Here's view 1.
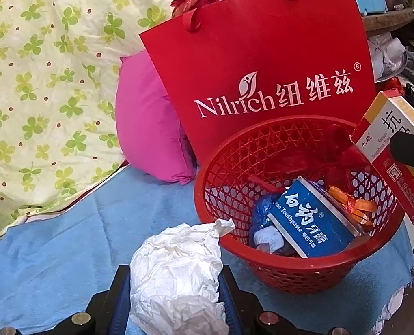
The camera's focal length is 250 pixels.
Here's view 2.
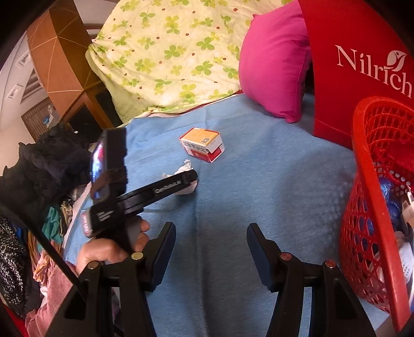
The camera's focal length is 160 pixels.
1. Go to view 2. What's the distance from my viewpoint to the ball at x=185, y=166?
28.1 centimetres.
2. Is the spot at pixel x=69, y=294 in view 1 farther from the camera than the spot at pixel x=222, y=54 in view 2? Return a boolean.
False
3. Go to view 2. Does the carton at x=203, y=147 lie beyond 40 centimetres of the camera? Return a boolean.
False
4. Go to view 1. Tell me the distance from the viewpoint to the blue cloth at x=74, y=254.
50.3 centimetres.
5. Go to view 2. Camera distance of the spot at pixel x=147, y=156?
48.0 centimetres.
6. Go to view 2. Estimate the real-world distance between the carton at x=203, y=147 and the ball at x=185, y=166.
5.0 centimetres.
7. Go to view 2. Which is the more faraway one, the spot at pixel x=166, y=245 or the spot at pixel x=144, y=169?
The spot at pixel x=144, y=169.
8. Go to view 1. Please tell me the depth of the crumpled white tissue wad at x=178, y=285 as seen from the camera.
9.1 centimetres.
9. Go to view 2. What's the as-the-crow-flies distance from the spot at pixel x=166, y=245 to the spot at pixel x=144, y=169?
38.3 centimetres.
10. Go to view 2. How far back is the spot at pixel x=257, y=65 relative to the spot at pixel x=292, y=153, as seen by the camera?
5.8 centimetres.
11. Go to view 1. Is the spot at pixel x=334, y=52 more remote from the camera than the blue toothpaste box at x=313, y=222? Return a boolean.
True
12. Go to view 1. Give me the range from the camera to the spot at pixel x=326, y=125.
31.5 centimetres.
